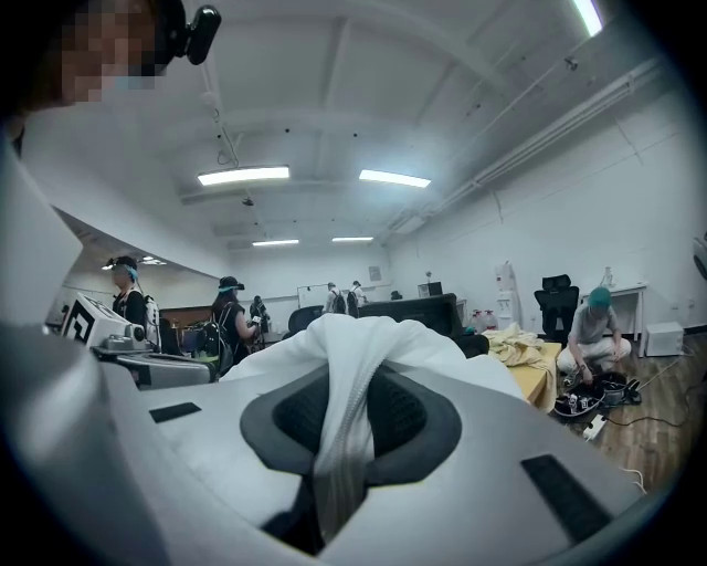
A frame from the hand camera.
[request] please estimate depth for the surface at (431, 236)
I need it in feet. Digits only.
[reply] 13.7
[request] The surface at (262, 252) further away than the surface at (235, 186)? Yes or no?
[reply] Yes
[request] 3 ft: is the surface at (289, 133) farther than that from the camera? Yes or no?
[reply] Yes
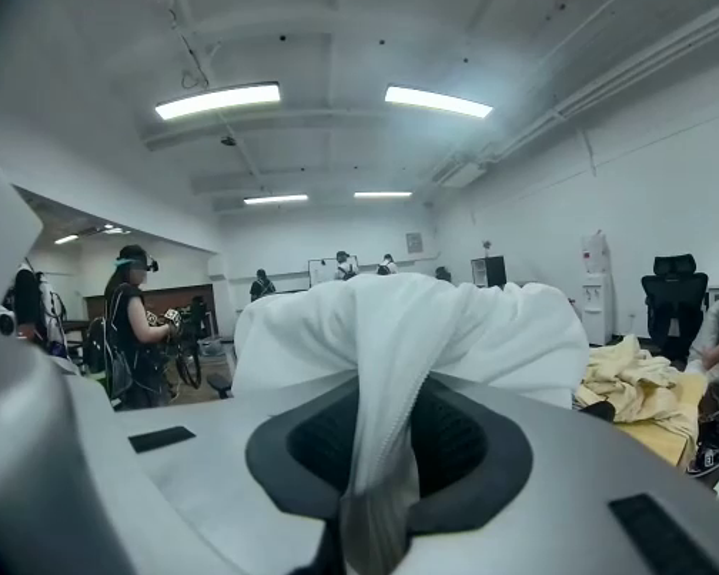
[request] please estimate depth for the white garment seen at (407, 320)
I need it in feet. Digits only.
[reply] 0.3
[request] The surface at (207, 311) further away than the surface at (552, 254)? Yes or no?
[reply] Yes
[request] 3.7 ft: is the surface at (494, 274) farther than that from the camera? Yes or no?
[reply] Yes
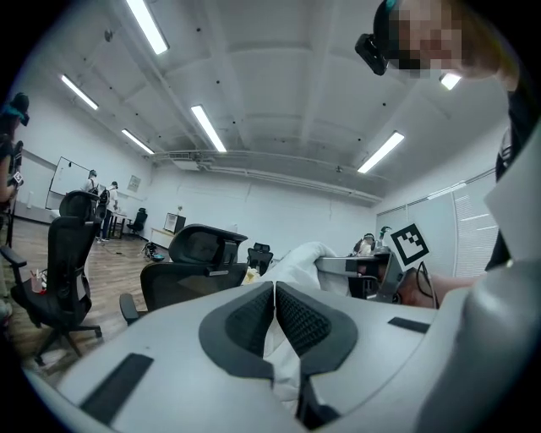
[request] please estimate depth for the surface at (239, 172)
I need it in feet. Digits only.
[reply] 11.3
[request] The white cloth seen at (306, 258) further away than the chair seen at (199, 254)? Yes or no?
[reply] No
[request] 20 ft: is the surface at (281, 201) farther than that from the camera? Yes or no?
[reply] No
